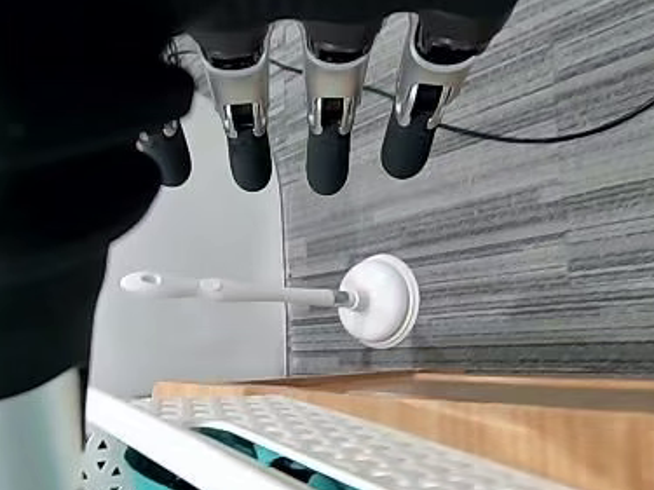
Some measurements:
| the point at 39,381 z distance from camera | 6.2 centimetres |
| distance to the point at 107,328 minus distance to the point at 419,462 | 47.8 centimetres |
| the point at 646,442 vs the point at 25,400 nearer camera | The point at 25,400 |
| camera depth of the point at 60,318 | 6.1 centimetres |
| the point at 337,114 camera range | 17.2 centimetres |
| the point at 419,462 → the point at 107,328 length | 56.8 centimetres |
